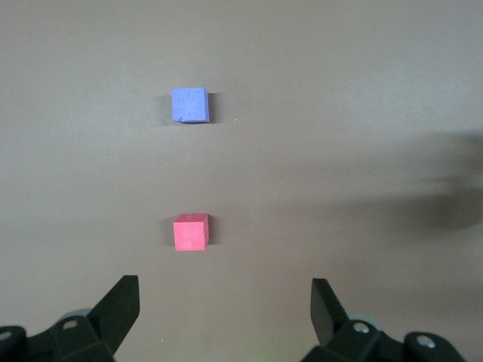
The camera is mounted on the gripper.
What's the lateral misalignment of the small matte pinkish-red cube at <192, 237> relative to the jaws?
left: 92 millimetres
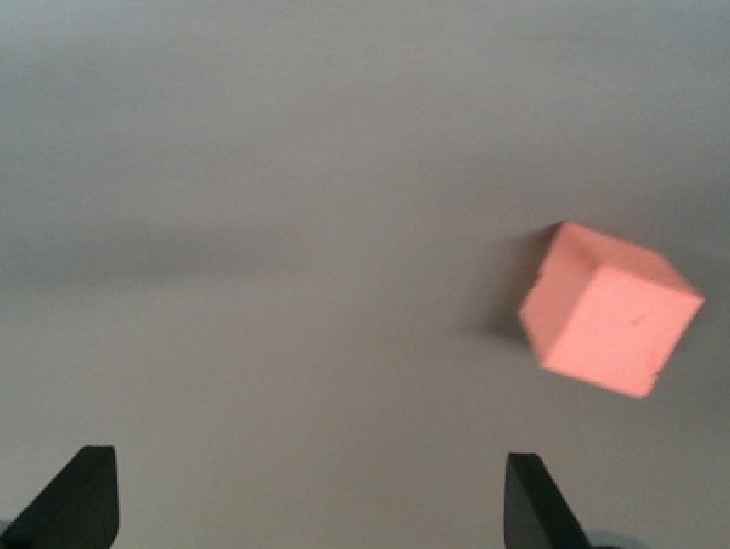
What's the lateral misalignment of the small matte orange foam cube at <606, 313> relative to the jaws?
right: 137 millimetres
